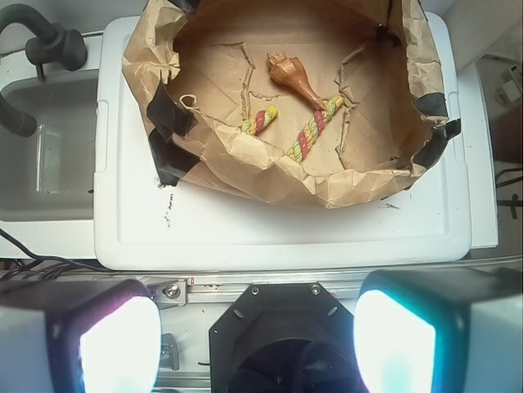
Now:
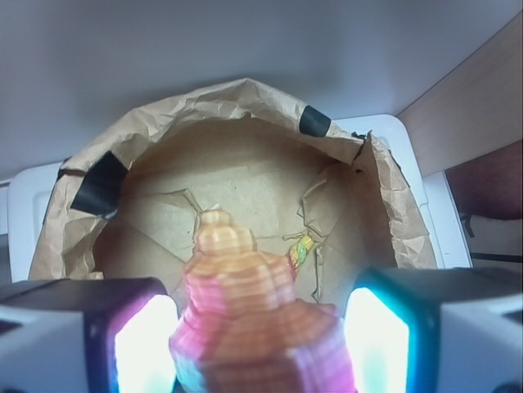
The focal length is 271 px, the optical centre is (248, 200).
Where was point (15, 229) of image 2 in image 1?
[105, 61]
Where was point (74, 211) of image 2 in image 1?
[167, 2]
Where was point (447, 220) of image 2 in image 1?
[474, 116]
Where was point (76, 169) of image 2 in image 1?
out of view
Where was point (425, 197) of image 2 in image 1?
[456, 88]
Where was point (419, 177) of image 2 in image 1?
[454, 72]
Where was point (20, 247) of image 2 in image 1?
[106, 75]
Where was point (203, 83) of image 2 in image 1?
out of view
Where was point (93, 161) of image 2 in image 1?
out of view
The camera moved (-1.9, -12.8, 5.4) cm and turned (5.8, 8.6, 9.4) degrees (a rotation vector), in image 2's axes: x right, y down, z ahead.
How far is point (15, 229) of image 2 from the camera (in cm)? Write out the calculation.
Match in image 1: (105, 61)
Lens distortion: too large to triangulate
Depth by eye ≈ 23.5 cm
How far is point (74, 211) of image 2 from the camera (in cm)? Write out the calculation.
Match in image 1: (167, 2)
Lens distortion: too large to triangulate
Depth by eye ≈ 14.9 cm
